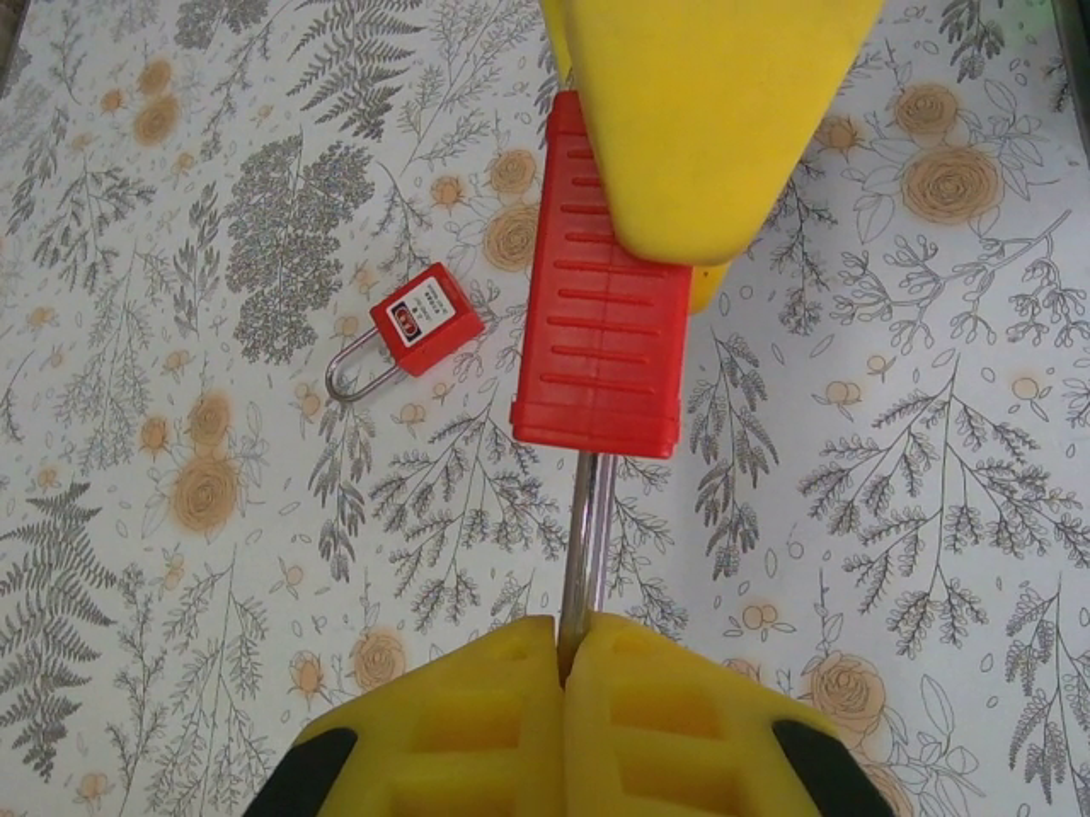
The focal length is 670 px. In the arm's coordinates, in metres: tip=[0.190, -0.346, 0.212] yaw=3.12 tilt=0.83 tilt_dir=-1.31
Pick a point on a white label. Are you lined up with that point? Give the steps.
White label: pixel (426, 307)
Going straight down, the gripper lands at: (703, 643)
Gap right in the picture ≈ -0.117 m
Gap up in the picture ≈ 0.160 m
Picture right, in the arm's axes = (cos(yaw), sin(yaw)) = (cos(3.12), sin(3.12)) = (-1.000, 0.022)
Picture up, in the arm's axes = (-sin(yaw), cos(yaw)) = (-0.022, -1.000)
Move = gap right × picture right + gap up × picture up = -0.117 × (-1.000, 0.022) + 0.160 × (-0.022, -1.000) = (0.113, -0.163) m
Target = tip + move = (0.190, -0.346) + (0.113, -0.163) = (0.303, -0.509) m
Distance to move = √(0.113² + (-0.163)²) = 0.198 m
Lined up (within 0.02 m)? 0.198 ≥ 0.02, so no
